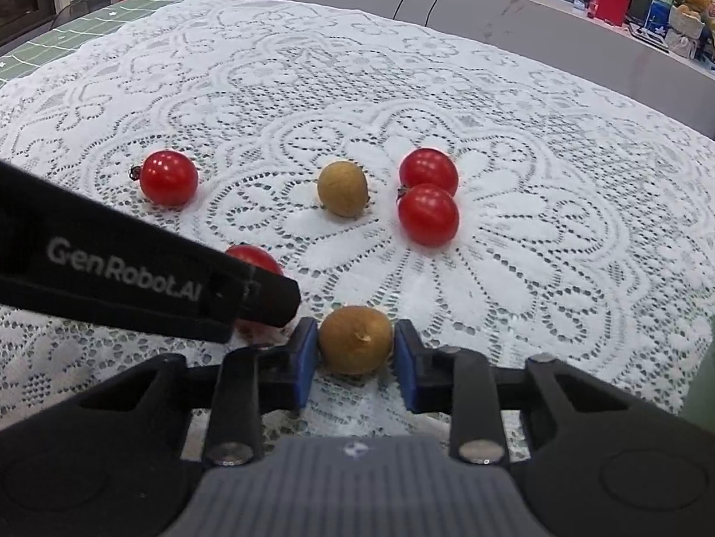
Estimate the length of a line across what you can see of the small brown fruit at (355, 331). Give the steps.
Actual span ≈ 2.5 cm
Edge pixels: (355, 306), (355, 375)
Span in the image = 375 - 306 = 69 px
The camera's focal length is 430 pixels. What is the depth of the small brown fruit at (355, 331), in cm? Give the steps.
Distance = focal length * actual span / span in the image = 430 * 2.5 / 69 = 15.6 cm
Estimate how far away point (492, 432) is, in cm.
6.2
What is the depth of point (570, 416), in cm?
6.4
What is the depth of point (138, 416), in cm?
6.2
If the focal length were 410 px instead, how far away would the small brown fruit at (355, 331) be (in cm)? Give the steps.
Distance = focal length * actual span / span in the image = 410 * 2.5 / 69 = 14.9 cm
